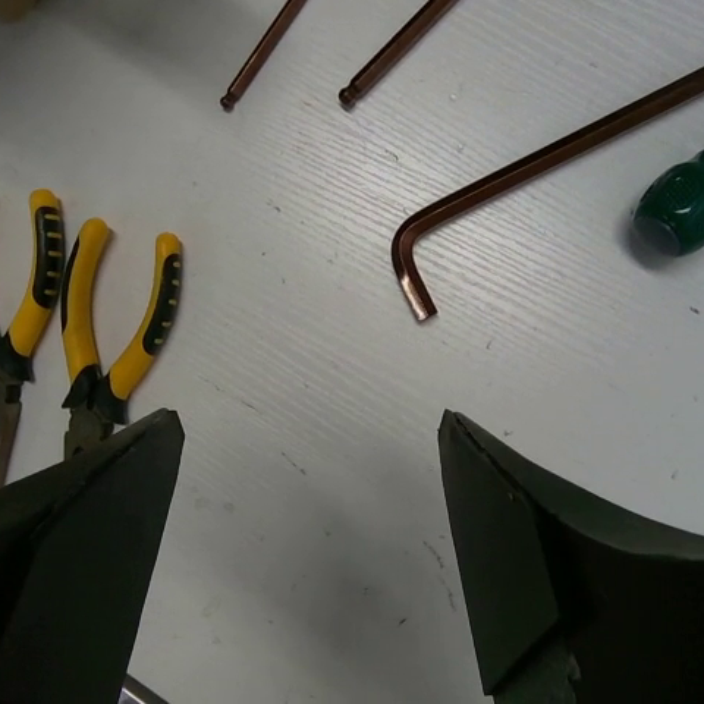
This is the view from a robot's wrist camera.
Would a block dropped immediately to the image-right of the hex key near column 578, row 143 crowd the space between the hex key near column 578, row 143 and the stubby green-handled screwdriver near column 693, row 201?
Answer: Yes.
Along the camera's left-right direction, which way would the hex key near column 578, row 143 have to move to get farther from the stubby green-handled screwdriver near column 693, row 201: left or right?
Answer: Left.
